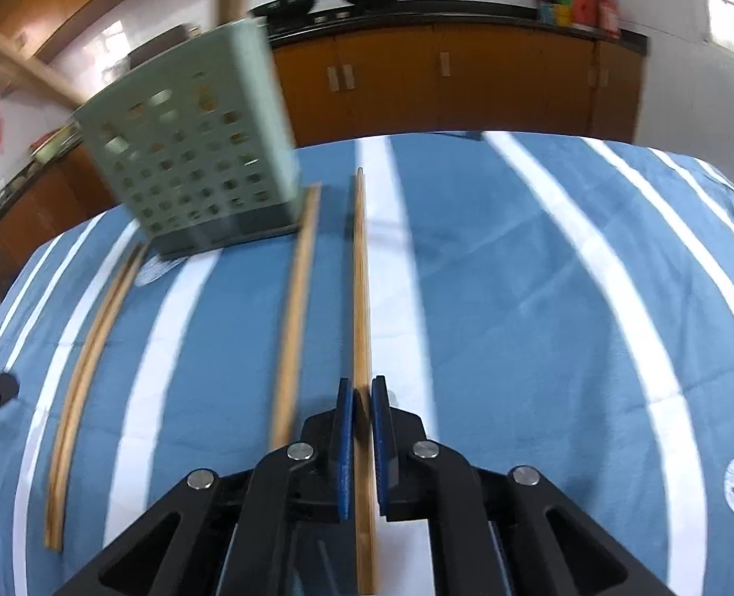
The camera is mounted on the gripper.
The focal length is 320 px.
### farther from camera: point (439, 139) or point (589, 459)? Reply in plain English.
Of point (439, 139) and point (589, 459), the more distant from the viewpoint is point (439, 139).

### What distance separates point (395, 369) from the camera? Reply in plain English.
The camera depth at point (395, 369) is 13.7 cm.

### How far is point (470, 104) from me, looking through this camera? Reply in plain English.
In camera coordinates, point (470, 104) has a depth of 113.8 cm.

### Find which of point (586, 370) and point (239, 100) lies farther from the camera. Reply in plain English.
As for point (586, 370) and point (239, 100), the farther away is point (239, 100).

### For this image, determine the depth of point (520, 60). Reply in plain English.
Point (520, 60) has a depth from the camera of 96.3 cm.

